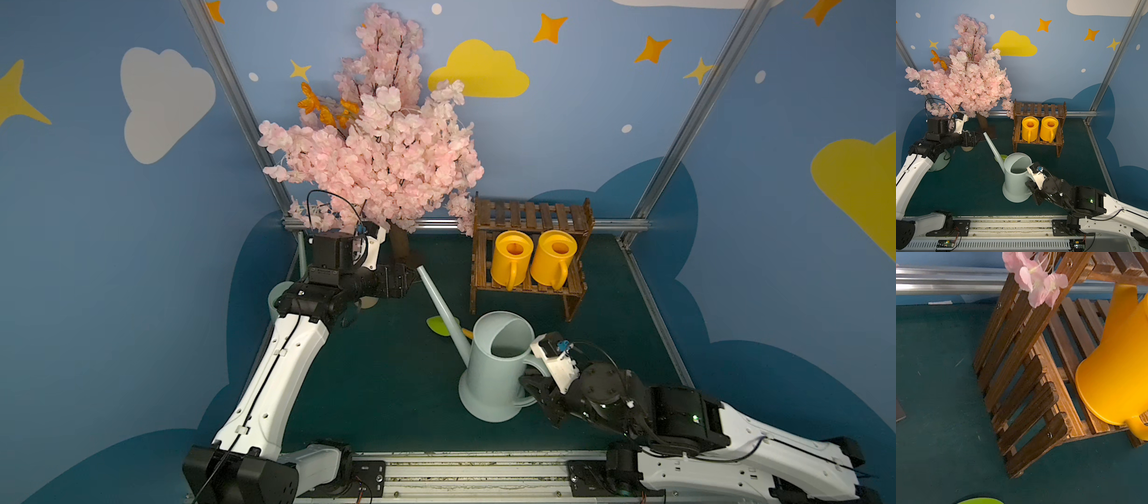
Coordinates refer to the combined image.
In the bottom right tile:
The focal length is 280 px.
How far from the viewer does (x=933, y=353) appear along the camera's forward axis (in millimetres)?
461

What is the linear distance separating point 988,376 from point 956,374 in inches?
2.30

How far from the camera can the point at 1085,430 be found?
1.130 feet

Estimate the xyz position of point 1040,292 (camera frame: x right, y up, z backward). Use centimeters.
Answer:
(1.5, 7.4, -27.6)

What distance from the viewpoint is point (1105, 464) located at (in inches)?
19.92

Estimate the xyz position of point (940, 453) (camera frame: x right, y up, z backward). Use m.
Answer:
(-0.119, -0.103, -0.382)

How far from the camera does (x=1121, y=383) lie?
1.046ft

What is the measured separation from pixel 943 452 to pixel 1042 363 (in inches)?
7.34

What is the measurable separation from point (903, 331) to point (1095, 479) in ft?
1.315

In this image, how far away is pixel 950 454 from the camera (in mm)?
389

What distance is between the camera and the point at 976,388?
46.7cm

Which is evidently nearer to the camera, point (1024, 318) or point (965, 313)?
point (1024, 318)

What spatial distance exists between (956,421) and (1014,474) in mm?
115

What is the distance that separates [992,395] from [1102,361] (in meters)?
0.181

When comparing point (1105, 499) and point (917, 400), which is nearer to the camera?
point (917, 400)

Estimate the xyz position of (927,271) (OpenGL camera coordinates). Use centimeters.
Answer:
(-15.6, 16.0, -45.4)

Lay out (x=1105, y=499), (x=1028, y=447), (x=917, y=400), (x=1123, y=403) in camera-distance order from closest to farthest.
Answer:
(x=1123, y=403) < (x=1028, y=447) < (x=917, y=400) < (x=1105, y=499)

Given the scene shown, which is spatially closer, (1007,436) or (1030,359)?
(1030,359)

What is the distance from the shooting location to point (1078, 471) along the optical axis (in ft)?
1.550

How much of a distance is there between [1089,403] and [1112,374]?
0.158 ft

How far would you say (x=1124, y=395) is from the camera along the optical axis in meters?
0.325

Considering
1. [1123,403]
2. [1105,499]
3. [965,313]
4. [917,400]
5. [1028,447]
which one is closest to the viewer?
[1123,403]

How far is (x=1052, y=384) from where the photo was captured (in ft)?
1.059
